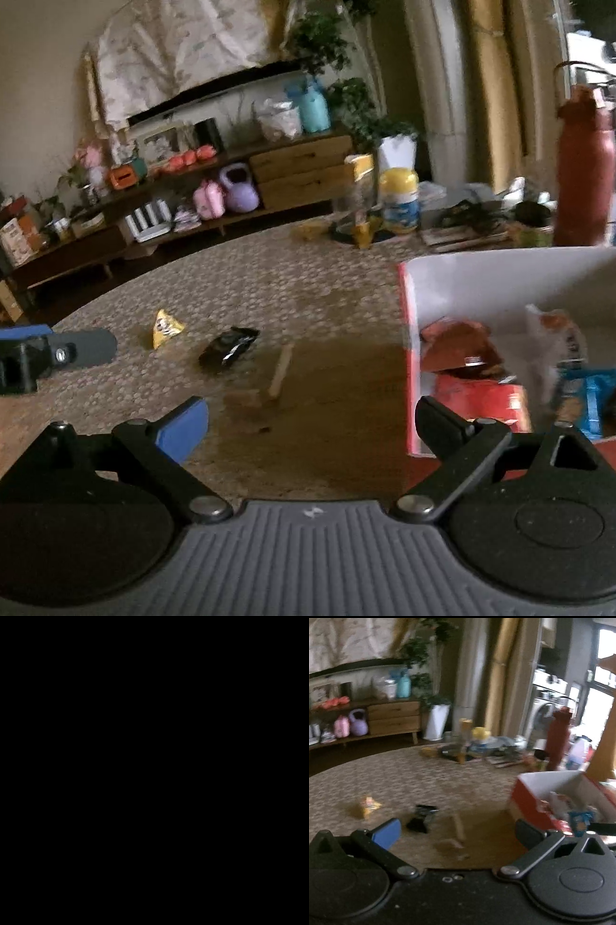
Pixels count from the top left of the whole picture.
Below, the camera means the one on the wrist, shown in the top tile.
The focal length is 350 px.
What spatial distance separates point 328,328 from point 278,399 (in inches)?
4.64

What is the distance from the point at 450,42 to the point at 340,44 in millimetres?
521

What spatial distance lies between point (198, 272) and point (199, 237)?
1498 mm

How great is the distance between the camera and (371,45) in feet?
4.479

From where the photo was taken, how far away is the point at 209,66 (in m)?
1.440

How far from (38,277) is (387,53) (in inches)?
100.45

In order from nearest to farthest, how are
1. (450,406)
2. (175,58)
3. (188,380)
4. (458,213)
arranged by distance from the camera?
(450,406) < (188,380) < (458,213) < (175,58)

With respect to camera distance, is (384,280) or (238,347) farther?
(384,280)

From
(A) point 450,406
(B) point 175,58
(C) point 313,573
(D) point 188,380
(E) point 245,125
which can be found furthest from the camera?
(E) point 245,125

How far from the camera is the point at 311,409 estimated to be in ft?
1.151

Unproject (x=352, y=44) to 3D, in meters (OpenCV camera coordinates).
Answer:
(0.208, -1.283, 1.370)

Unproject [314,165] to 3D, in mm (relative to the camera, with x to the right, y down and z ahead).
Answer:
(32, -690, 1614)

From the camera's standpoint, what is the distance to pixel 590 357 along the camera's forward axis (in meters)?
0.295

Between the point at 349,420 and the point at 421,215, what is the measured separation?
392mm

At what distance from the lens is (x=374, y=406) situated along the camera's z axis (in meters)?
0.335

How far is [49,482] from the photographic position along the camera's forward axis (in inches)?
2.03

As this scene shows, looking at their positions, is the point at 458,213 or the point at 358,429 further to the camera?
the point at 458,213

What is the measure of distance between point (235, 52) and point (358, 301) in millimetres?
1636

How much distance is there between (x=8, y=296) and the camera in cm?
191.8

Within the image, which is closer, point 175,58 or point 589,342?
point 589,342

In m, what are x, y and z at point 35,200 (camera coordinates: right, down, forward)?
(-1.966, -0.791, 1.912)

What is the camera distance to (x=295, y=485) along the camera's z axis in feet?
0.938

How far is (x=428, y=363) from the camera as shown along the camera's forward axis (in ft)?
0.999
